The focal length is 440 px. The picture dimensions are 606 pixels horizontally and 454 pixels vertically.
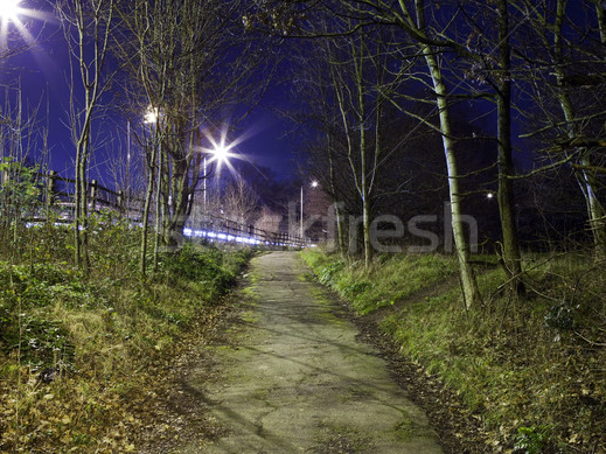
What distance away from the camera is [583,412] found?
3.94 m

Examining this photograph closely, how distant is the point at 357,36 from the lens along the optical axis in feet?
43.0

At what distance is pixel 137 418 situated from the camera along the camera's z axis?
15.9 feet

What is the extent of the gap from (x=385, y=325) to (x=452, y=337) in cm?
232

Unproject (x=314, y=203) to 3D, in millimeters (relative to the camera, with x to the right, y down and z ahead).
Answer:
(927, -1813, 33901)

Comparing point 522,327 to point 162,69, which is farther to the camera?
point 162,69

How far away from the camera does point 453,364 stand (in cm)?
589

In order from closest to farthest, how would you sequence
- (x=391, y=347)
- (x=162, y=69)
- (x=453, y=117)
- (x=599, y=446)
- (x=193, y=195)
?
(x=599, y=446), (x=391, y=347), (x=162, y=69), (x=193, y=195), (x=453, y=117)

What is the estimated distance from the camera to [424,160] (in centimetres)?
1885

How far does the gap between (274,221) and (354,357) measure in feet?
168

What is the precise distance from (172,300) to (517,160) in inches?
736

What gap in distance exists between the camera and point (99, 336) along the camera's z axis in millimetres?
6373

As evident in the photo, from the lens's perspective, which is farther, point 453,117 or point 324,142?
point 453,117

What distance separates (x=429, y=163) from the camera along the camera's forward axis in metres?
20.7

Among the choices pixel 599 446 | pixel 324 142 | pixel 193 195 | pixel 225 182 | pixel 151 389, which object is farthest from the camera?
pixel 225 182

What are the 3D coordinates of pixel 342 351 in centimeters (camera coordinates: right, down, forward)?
(68, 214, 744)

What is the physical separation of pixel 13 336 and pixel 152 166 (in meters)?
5.39

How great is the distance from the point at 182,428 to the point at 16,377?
1.92m

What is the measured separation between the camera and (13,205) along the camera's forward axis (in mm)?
9248

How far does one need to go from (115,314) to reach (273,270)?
11.8 m

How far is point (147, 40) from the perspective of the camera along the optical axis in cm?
1097

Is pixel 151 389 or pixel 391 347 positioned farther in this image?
pixel 391 347

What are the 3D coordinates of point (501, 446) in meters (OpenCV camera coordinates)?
(1.89, 2.09, 4.09)
